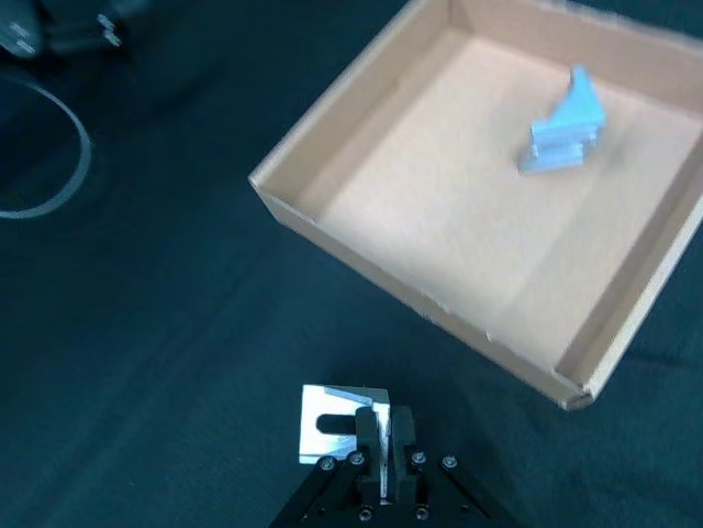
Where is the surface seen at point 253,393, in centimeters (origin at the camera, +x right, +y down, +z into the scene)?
(-5.3, 7.0, 23.5)

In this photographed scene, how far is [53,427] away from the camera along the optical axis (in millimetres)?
246

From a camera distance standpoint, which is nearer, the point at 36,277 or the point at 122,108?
the point at 36,277

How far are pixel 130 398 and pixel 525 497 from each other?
0.700 feet

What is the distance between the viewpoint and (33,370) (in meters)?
0.262

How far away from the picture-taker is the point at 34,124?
35.3cm

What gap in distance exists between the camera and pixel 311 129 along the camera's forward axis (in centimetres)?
25.8

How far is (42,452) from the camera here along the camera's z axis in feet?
0.790

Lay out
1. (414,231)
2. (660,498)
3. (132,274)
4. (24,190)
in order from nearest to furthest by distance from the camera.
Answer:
(660,498), (414,231), (132,274), (24,190)

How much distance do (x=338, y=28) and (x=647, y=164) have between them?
243 mm

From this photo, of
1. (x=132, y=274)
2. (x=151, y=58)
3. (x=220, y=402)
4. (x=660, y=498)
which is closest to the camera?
(x=660, y=498)

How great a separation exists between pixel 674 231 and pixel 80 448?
32.5cm

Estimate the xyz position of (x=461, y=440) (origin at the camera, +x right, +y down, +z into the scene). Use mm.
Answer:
(54, 85, 208)

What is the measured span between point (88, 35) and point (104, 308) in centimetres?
15.8

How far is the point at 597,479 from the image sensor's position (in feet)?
0.633

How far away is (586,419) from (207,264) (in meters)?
0.226

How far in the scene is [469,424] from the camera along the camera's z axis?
21.1cm

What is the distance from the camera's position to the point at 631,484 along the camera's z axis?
0.190 meters

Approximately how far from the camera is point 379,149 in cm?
28.6

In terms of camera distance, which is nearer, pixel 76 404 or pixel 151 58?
pixel 76 404

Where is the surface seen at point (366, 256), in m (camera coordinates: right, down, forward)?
(0.008, -0.004, 0.214)

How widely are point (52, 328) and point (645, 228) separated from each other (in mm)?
357

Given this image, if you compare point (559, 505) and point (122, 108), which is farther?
point (122, 108)
